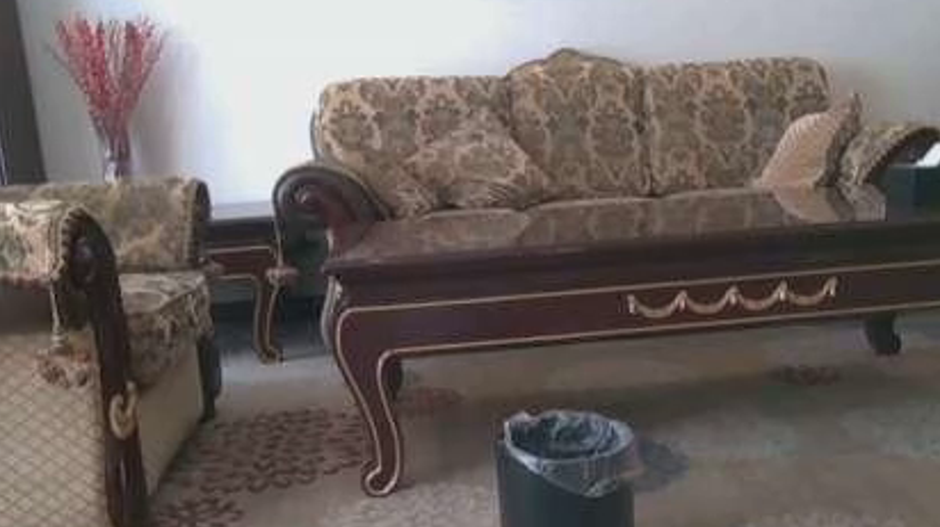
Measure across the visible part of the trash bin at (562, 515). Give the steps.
Physical span ~ 20.3 cm
Edges: (500, 515), (630, 515)
Span in pixels = 630 - 500 = 130 px
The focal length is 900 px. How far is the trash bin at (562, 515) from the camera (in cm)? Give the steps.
Distance = focal length * physical span / span in pixels = 900 * 20.3 / 130 = 140.5 cm
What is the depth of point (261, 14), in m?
3.624
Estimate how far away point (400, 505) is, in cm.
187.0
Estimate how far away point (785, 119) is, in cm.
356.6
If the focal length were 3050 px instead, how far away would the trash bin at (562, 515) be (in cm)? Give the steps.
Distance = focal length * physical span / span in pixels = 3050 * 20.3 / 130 = 476.3 cm
